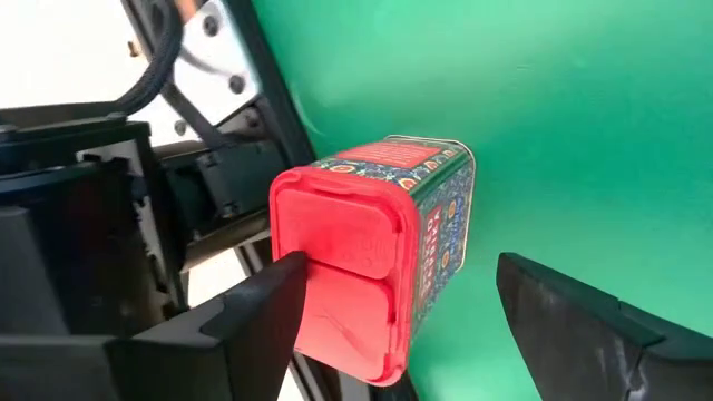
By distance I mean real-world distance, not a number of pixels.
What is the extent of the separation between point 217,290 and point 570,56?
25.5 centimetres

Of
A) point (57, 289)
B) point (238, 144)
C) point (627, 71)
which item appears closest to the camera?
point (57, 289)

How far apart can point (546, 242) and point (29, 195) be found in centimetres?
17.8

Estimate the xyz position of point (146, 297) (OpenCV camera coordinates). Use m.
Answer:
(-0.073, 0.032, 0.122)

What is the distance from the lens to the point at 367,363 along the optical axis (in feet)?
0.360

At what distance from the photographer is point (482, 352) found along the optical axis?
0.191m

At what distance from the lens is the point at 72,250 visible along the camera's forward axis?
0.090m

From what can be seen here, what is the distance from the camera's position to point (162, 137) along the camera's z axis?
0.224 meters

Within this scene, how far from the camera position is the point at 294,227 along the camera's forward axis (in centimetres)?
11.0

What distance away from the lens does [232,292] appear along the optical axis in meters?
0.076

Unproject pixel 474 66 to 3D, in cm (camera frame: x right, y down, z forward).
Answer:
(4.7, -5.7, 14.8)

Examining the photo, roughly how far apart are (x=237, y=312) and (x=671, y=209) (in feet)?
0.520

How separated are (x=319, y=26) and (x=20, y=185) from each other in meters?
0.134

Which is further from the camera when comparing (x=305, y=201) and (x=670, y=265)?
(x=670, y=265)

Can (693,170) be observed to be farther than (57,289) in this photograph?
Yes

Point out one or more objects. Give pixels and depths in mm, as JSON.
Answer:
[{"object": "black frame rail", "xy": [262, 67], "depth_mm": 181}, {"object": "red tin", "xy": [373, 251], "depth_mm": 99}]

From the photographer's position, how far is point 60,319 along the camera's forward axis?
8.8 cm

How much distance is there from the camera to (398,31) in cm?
15.7
